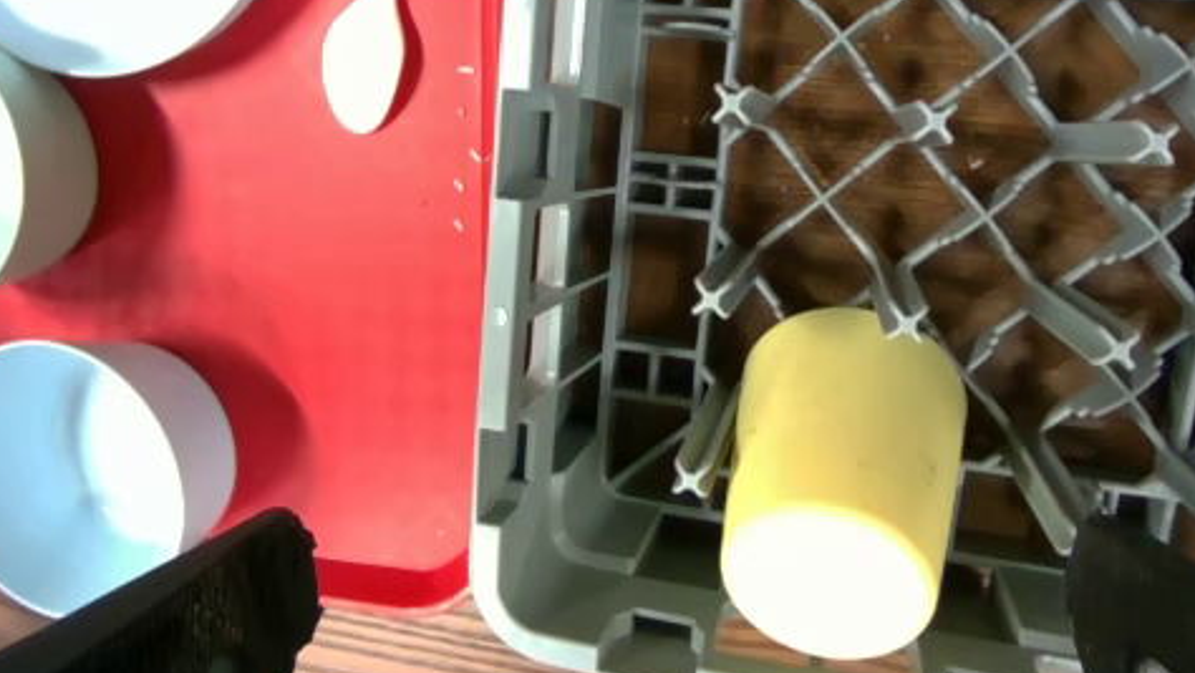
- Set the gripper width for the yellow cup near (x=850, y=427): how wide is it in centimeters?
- 5.9 centimetres
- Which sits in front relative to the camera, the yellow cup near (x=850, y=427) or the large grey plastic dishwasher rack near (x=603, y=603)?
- The yellow cup
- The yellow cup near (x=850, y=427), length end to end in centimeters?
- 9.6 centimetres
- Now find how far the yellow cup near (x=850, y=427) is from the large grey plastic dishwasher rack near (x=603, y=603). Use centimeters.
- 10.2 centimetres
